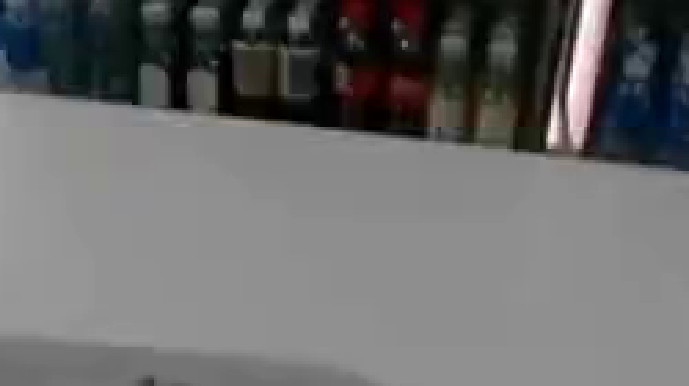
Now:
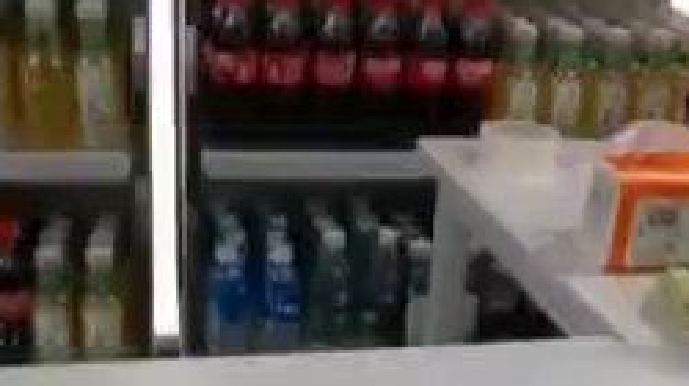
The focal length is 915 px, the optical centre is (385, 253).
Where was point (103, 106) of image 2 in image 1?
out of view
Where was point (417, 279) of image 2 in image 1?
out of view
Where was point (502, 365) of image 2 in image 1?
out of view
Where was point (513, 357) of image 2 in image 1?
out of view
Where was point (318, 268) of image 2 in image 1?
out of view
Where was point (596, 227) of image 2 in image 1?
out of view
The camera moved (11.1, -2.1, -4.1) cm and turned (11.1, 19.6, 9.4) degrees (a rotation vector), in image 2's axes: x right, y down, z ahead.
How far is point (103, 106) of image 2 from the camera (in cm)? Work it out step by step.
Match in image 1: out of view, so can't triangulate
Depth by eye ≈ 124.6 cm
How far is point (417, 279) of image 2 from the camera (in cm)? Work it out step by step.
Match in image 1: out of view, so can't triangulate
Depth by eye ≈ 142.8 cm
